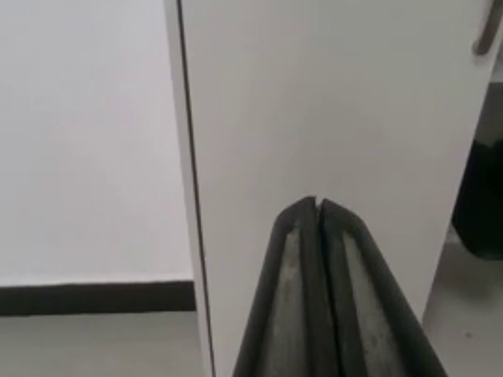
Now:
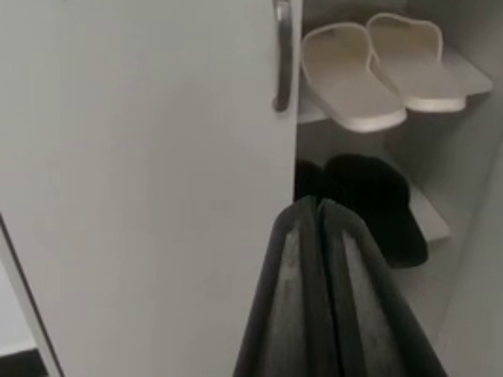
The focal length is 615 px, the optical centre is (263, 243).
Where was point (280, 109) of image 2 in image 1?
[480, 53]
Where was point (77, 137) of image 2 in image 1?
[285, 51]
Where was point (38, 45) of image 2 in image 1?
out of view
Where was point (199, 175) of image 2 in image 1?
[387, 111]
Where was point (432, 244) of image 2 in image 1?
out of view
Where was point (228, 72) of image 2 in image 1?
[441, 6]
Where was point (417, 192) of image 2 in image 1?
out of view
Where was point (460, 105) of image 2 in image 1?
out of view
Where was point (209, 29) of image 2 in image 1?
out of view
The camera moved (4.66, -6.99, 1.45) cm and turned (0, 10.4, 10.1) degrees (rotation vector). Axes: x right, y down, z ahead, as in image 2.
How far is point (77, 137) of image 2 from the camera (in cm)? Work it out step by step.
Match in image 1: (285, 51)
Lens distortion: small
With the camera's turn undone = (285, 51) rotated by (0, -10.4, -10.1) degrees = (139, 57)
Disparity in y = 57 - 137 = -80 px
Pixels from centre = 57 - 243 = -186 px
Depth = (focal length · move down - pixels from centre · move ahead) / disparity = (615 · (-6.99) - (-186) · 1.45) / (-80) = (-4298.85 - (-269.7)) / (-80) = -4029.15 / (-80) = 50.4 cm
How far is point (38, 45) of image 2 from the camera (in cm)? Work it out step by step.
Match in image 1: out of view, so can't triangulate
Depth by eye ≈ 43.8 cm
